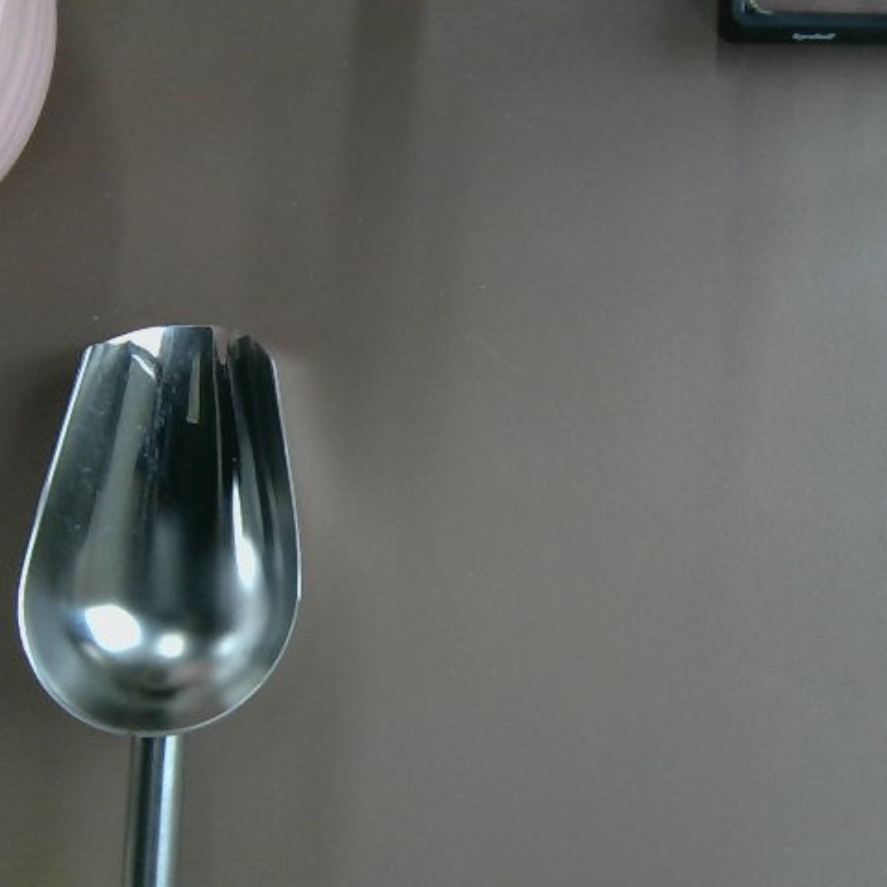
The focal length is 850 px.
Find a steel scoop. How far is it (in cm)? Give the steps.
Position in the image: (159, 590)
Opposite edges: (24, 570), (288, 634)
Size in pixels = sqrt((288 - 24)^2 + (634 - 570)^2) = 272 px
True size ≈ 9.5 cm
Distance from the camera = focal length * true size / size in pixels = 850 * 9.5 / 272 = 29.7 cm
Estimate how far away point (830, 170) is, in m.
0.331
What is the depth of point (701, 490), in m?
0.337
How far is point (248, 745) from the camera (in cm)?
33.9
